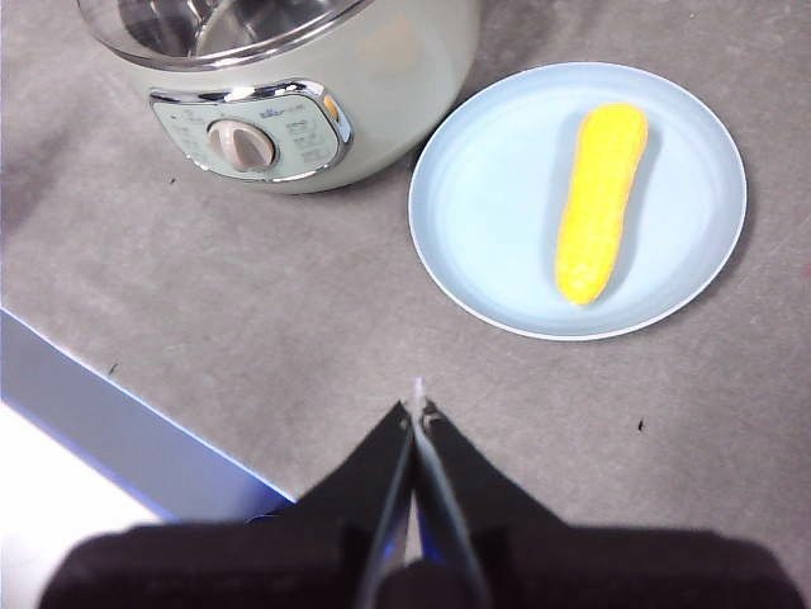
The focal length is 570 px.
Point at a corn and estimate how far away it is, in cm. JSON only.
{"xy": [598, 202], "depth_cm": 33.3}
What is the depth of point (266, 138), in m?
0.34
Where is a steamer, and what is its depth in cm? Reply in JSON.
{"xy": [382, 89], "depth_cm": 34.3}
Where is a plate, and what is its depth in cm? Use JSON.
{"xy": [482, 216], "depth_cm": 38.2}
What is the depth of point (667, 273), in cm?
34.0
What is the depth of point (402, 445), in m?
0.10
